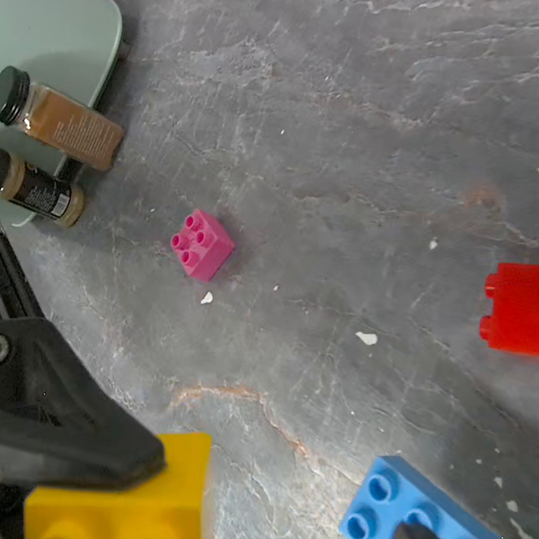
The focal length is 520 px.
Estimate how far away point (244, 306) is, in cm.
32.6
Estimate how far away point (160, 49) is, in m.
0.459
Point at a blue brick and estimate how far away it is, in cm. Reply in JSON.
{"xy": [398, 498], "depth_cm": 18.3}
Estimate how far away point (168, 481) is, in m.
0.100
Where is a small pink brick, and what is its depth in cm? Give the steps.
Location: (202, 247)
Edge pixels: (183, 267), (219, 223)
Apparent size = √((219 - 183)² + (267 - 223)²) = 57 px
True size ≈ 3.5 cm
Distance = focal length · true size / apparent size = 520 · 3.5 / 57 = 31.9 cm
